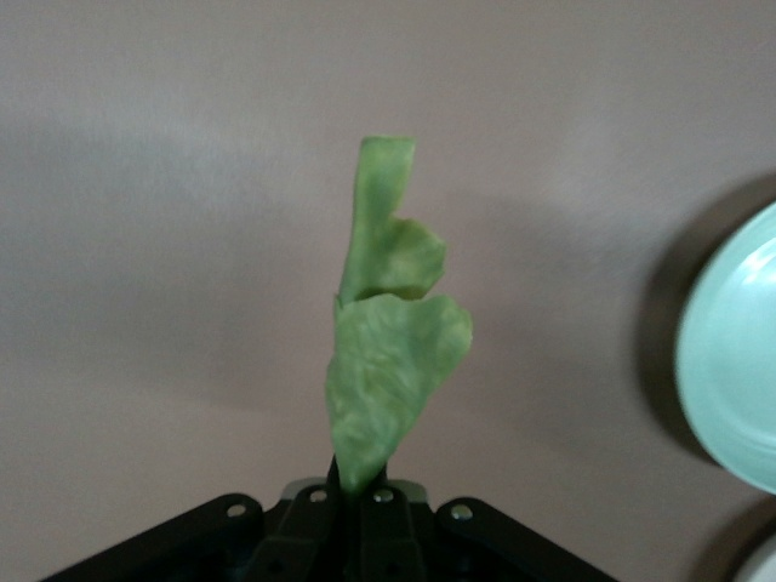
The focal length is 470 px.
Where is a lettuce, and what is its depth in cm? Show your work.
Position in the image: (400, 342)
Edge pixels: (334, 311), (471, 325)
Apparent size = sqrt((471 - 334)^2 + (325 - 311)^2) = 138 px
Real size ≈ 3.7 cm
Distance from the camera = focal length * real size / apparent size = 470 * 3.7 / 138 = 12.6 cm
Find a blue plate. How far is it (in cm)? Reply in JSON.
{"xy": [725, 348], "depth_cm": 28.5}
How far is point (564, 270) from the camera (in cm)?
28.7
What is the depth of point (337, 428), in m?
0.124
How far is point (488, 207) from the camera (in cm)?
28.0
